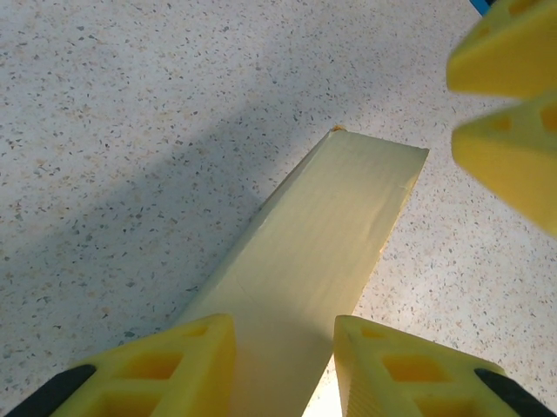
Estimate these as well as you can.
(1) please estimate depth for pixel [340, 71]
Report lengths in millimeters.
Solution: about 320 millimeters
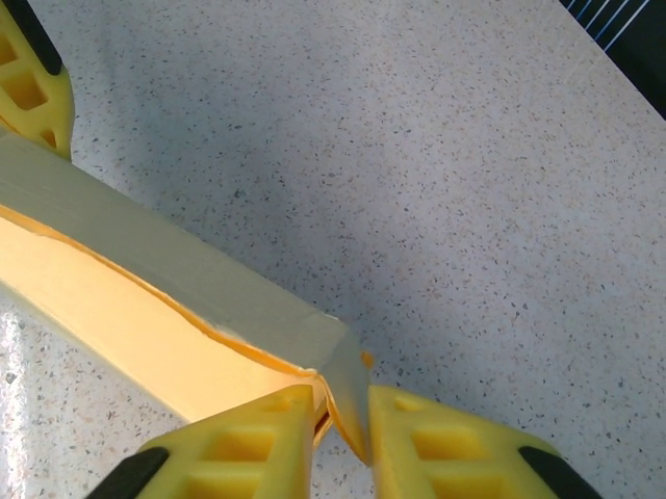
(2) please estimate depth for pixel [573, 381]
Report lengths in millimeters.
Solution: about 269 millimeters
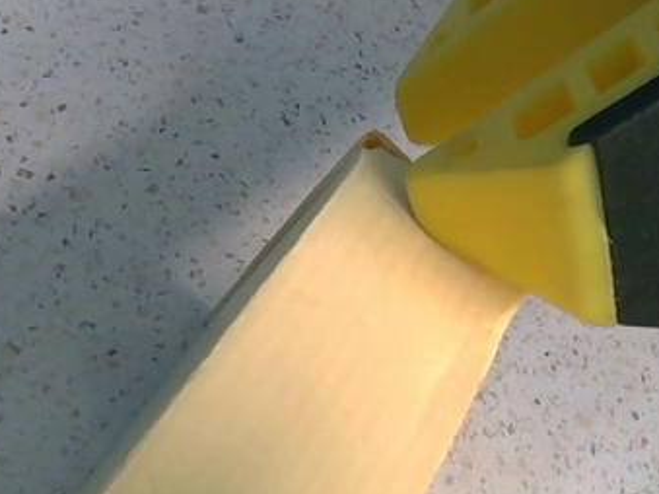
(3) please estimate depth for pixel [218, 362]
Report lengths in millimeters.
Solution: about 115 millimeters
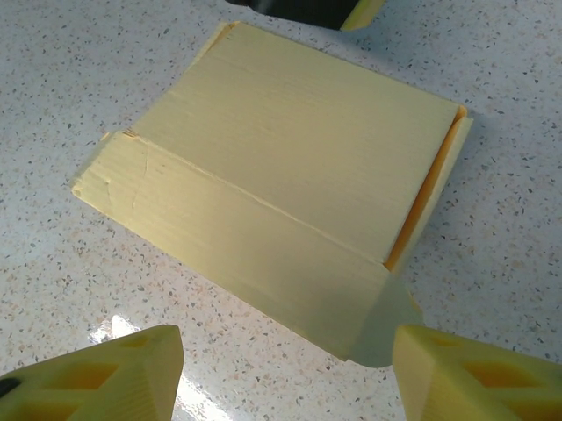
(4) please estimate depth for pixel [450, 85]
Report lengths in millimeters.
Solution: about 224 millimeters
